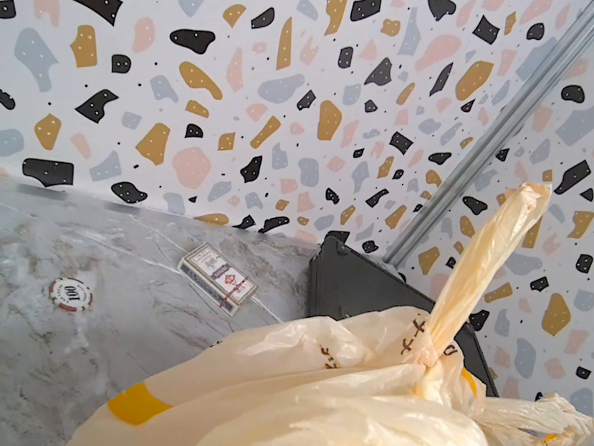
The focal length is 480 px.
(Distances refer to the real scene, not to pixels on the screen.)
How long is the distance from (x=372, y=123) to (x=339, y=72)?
0.369 ft

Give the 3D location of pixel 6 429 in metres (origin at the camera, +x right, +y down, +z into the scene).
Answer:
(-0.213, 0.141, 0.329)

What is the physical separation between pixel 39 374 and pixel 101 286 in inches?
4.78

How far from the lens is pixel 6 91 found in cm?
50.1

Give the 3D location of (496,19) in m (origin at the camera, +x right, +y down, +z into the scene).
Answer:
(0.287, -0.269, 0.748)

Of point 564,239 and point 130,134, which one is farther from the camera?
point 564,239

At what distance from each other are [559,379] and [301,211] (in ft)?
1.595

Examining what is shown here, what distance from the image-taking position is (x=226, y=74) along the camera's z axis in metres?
0.605

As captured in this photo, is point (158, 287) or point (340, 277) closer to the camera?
point (158, 287)

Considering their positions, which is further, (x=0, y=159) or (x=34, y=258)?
(x=0, y=159)

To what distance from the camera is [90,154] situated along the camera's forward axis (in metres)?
0.582

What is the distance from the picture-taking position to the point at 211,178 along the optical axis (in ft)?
2.258

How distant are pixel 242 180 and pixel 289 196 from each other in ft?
0.308

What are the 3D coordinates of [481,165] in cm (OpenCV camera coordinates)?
(33.6, -9.1, 91.6)

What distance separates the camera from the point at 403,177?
0.875m

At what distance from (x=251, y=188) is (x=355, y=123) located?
18.1cm

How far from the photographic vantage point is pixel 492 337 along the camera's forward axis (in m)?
0.849

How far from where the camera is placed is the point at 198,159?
65.8 centimetres

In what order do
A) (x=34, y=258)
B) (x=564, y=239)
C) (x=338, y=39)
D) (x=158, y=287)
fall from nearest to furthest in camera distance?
(x=34, y=258), (x=158, y=287), (x=338, y=39), (x=564, y=239)

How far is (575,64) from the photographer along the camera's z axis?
0.839 metres

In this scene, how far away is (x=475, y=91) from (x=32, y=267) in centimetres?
69.3

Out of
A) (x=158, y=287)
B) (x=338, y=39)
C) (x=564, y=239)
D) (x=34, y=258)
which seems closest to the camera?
(x=34, y=258)

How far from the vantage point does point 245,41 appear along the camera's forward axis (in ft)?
1.932
